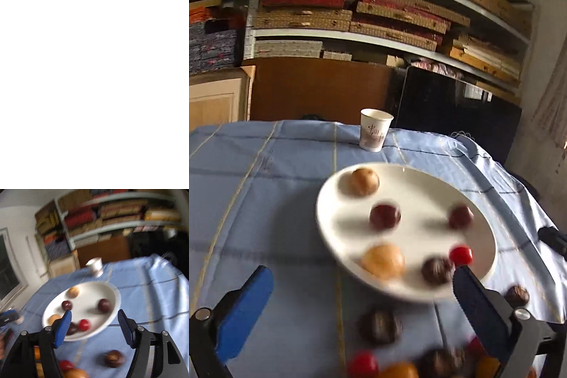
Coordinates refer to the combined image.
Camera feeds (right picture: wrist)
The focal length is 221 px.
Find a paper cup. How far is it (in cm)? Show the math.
Pixel: (375, 130)
Opposite edges: (360, 127), (387, 134)
Apparent span = √((387 - 360)² + (134 - 127)²) = 28 px
True span ≈ 6.1 cm
Distance = focal length · true span / apparent span = 221 · 6.1 / 28 = 48.1 cm
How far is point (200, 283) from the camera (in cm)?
18.5
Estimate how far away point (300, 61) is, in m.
0.998
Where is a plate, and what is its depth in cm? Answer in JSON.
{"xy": [481, 222], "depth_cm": 31.2}
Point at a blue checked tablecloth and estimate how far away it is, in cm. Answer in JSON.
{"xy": [229, 200], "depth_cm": 28.9}
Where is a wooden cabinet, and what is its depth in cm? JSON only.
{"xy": [316, 89], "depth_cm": 110.1}
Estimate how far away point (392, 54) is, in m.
1.136
